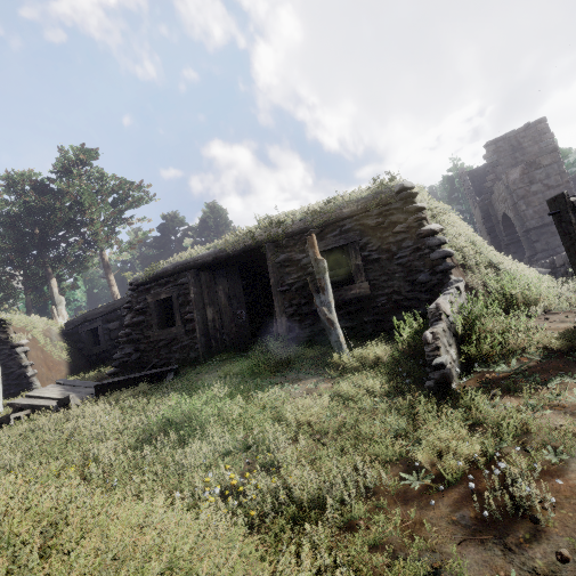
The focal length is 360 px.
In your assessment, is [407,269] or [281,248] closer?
[407,269]

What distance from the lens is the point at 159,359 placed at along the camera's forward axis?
1070 centimetres

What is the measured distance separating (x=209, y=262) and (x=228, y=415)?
5653mm

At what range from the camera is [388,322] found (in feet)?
23.6

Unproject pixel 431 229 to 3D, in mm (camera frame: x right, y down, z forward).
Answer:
(2665, -1072, 6589)

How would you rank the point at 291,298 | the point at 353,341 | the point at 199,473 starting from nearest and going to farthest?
1. the point at 199,473
2. the point at 353,341
3. the point at 291,298

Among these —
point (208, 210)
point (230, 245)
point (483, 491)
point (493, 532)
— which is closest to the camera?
point (493, 532)

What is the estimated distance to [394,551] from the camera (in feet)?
7.08

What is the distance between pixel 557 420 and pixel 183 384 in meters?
6.06

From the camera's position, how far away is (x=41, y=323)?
48.3 feet

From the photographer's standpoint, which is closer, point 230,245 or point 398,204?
point 398,204

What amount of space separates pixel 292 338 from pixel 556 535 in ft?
19.3

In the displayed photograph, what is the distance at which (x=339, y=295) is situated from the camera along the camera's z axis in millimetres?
7719

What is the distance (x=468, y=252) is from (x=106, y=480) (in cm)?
748

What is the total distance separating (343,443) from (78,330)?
15389 mm

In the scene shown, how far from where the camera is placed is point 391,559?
2.11 m

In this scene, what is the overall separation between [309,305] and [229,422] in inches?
155

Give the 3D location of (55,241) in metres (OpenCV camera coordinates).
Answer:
(-16.64, -3.34, 27.65)

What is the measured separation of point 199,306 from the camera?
9.99 metres

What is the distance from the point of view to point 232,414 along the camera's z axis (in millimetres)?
4706

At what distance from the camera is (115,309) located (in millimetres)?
15203

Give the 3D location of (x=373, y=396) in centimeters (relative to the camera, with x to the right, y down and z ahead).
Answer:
(107, 134, 442)

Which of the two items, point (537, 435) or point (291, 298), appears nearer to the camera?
point (537, 435)
